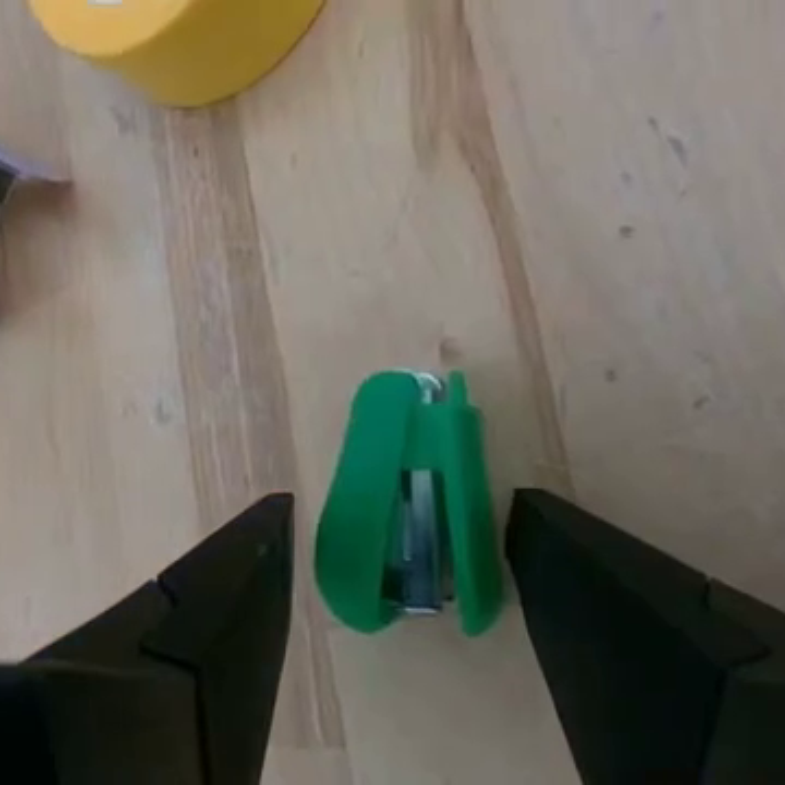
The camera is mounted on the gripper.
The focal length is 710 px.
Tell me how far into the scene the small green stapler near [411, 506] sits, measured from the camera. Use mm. Roughly 99 millimetres.
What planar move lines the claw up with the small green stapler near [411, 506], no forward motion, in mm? 0 millimetres to the right and 6 millimetres up should do it.
